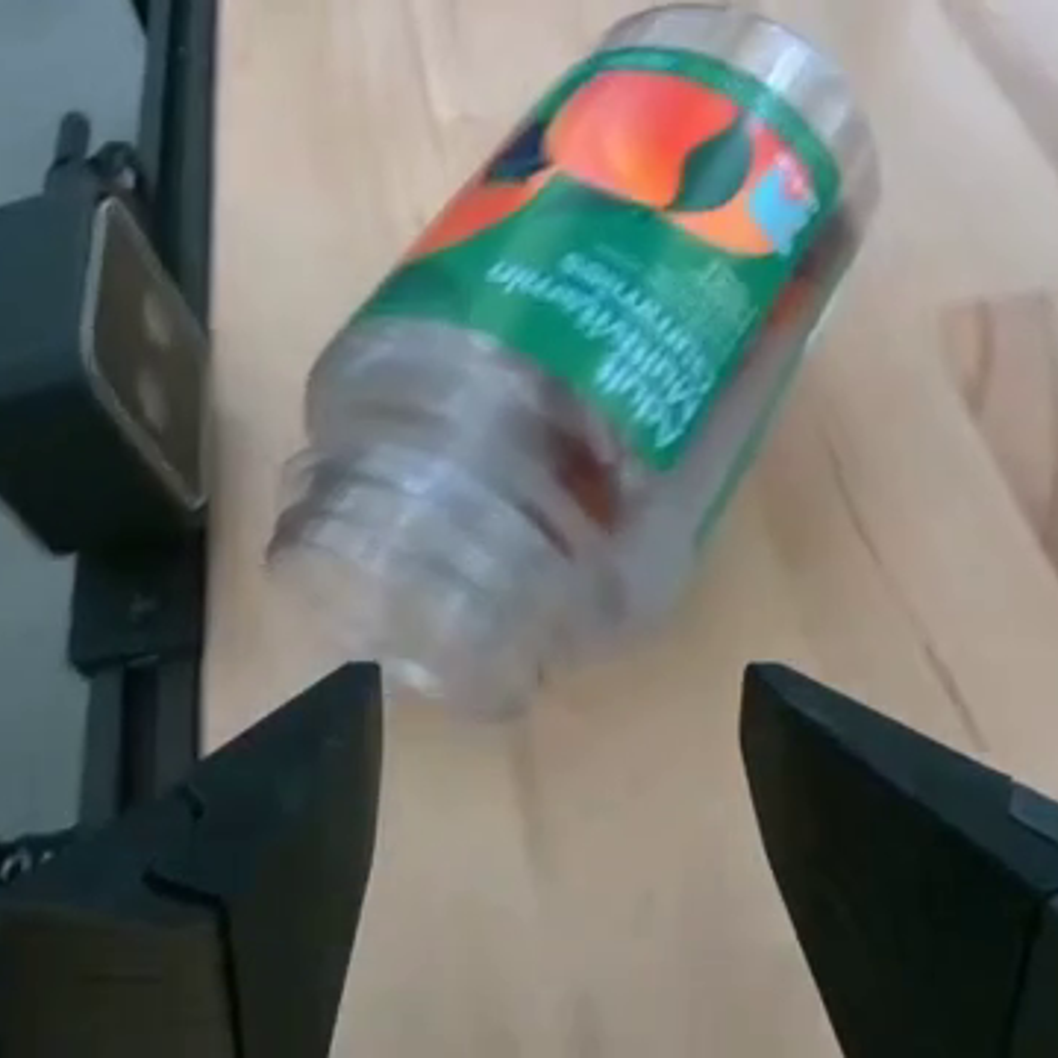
<question>Does the green label surpass 0.03 m in width? Return a boolean.</question>
<answer>true</answer>
<question>Report the point-to-point distance between the bottle near column 553, row 377 and the green label near column 612, row 251. [metres]</question>
<answer>Somewhere around 0.022 m.</answer>
<question>If I'm looking through this camera, how far away is the green label, in metres?</question>
<answer>Around 0.132 m.</answer>
